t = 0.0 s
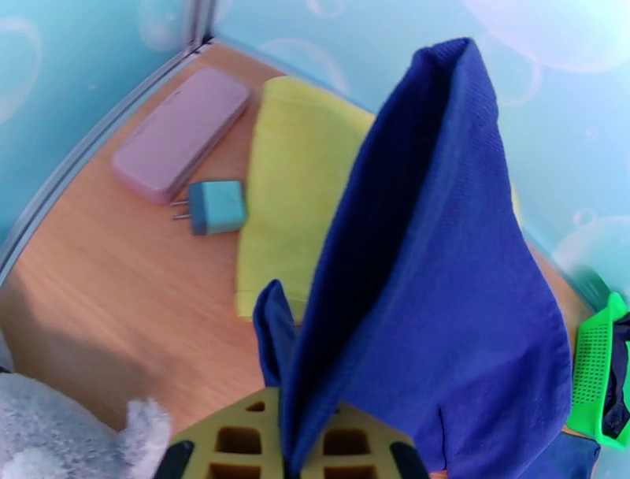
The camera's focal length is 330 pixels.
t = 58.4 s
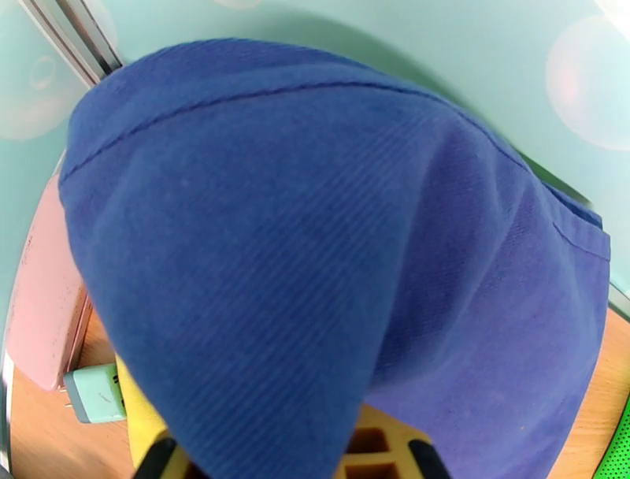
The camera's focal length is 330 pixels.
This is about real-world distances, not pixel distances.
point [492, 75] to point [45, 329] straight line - 0.350 metres
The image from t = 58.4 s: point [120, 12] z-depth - 0.197 metres
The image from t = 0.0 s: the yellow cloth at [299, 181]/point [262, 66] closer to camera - the yellow cloth at [299, 181]
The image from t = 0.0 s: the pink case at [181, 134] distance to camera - 0.287 metres
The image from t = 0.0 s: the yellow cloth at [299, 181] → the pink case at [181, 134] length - 0.122 metres
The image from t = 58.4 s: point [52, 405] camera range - 0.198 metres
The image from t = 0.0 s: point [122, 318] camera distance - 0.240 metres
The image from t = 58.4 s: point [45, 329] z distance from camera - 0.182 metres
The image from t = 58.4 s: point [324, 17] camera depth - 0.168 metres
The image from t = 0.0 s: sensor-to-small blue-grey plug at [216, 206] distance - 0.273 metres
